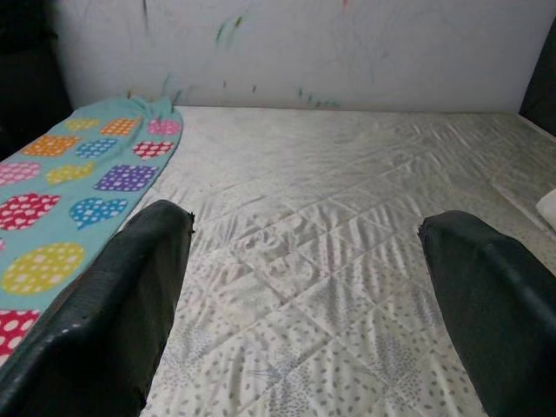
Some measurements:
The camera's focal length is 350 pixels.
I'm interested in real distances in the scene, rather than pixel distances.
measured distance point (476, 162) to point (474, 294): 105.6cm
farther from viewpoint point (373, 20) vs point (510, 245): point (373, 20)
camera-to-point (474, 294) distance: 7.7cm
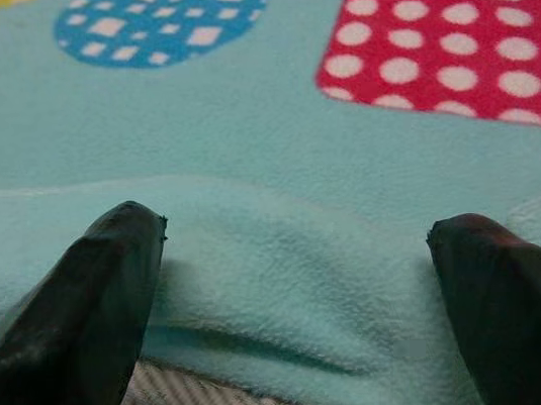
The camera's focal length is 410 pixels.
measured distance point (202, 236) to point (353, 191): 6.5cm
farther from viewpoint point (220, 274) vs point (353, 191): point (353, 191)
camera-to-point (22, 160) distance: 17.9cm
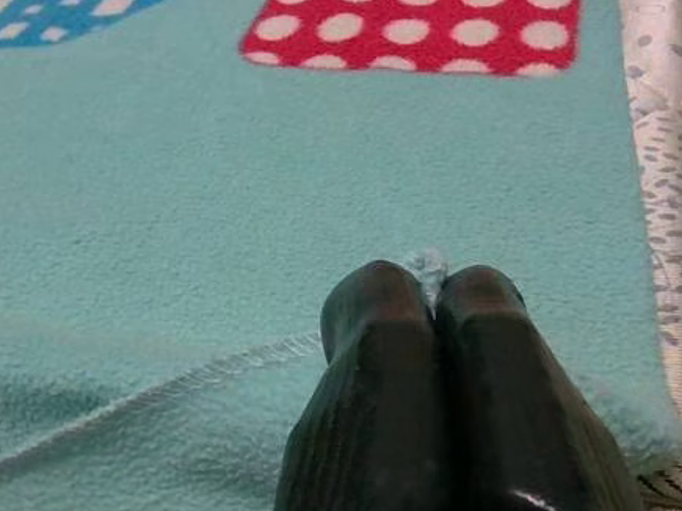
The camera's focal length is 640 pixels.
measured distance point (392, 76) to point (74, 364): 14.8cm
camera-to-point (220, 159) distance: 21.5cm
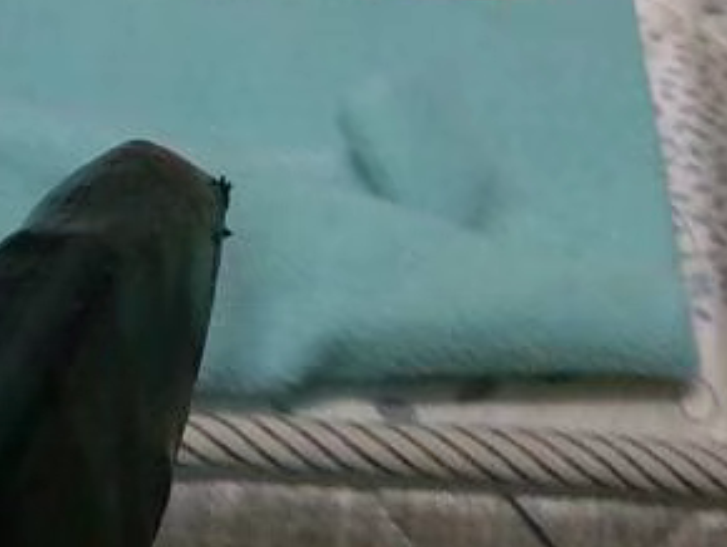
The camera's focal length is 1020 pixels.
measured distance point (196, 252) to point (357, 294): 10.9cm
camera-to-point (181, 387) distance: 9.6cm
